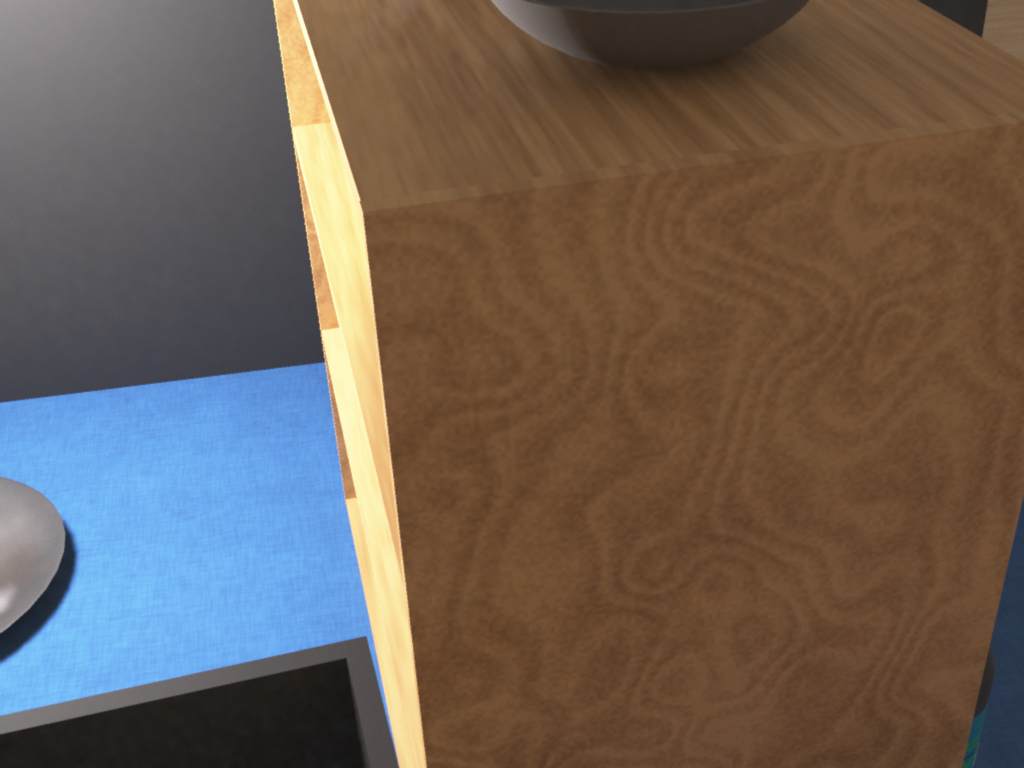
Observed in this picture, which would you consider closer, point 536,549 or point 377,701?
point 536,549

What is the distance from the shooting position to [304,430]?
118.7cm

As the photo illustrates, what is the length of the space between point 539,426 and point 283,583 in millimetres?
608

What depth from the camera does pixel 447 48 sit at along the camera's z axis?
51.9 cm

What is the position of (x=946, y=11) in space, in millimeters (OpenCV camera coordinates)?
(406, -348, 1196)

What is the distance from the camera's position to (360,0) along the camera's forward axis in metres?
0.579

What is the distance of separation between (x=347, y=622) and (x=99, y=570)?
0.219m

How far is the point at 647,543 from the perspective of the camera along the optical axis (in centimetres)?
49.3

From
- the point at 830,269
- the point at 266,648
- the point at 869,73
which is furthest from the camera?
the point at 266,648

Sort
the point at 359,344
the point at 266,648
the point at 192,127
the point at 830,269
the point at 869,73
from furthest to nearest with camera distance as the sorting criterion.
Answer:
the point at 192,127, the point at 266,648, the point at 359,344, the point at 869,73, the point at 830,269

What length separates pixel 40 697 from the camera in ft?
3.019

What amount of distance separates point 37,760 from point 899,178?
0.535 metres

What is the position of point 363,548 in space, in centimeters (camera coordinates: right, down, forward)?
(-11.9, 13.2, 103.0)

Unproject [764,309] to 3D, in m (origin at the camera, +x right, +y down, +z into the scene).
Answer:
(0.088, -0.026, 0.447)

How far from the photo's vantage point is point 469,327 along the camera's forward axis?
42.3cm

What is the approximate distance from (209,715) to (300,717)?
51 millimetres

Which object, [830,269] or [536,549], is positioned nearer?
[830,269]

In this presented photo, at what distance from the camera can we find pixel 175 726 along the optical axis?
699mm

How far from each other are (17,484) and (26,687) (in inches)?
8.89

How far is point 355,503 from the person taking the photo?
3.541ft

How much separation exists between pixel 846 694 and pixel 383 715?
0.241 meters

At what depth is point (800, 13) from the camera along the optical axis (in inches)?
21.17

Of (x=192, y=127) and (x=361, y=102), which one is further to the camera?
(x=192, y=127)
